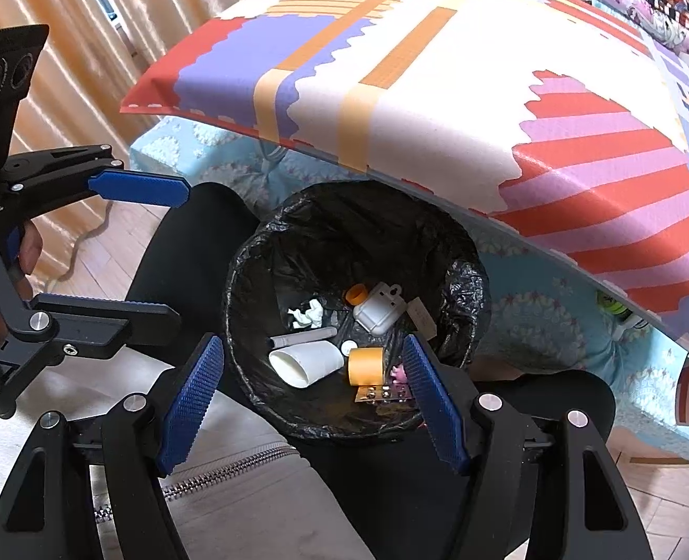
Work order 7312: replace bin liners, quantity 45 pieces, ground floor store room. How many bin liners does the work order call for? 45 pieces
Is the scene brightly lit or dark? The scene is brightly lit, although the inside of the black liner is darker.
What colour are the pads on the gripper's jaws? Blue
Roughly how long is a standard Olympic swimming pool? An Olympic swimming pool is 50 metres long.
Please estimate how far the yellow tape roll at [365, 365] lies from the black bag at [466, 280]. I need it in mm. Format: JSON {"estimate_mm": 171}
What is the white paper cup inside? A bin lined with black plastic
